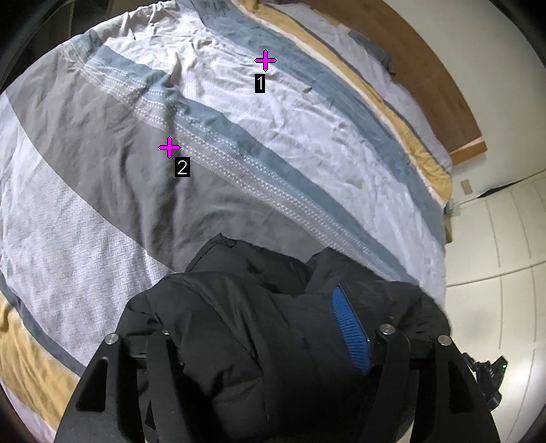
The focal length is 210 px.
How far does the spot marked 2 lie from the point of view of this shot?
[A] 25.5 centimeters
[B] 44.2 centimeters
A
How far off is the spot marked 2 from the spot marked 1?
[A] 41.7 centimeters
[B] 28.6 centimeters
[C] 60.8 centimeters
A
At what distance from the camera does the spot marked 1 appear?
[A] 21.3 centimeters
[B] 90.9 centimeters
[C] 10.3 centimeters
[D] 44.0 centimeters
D
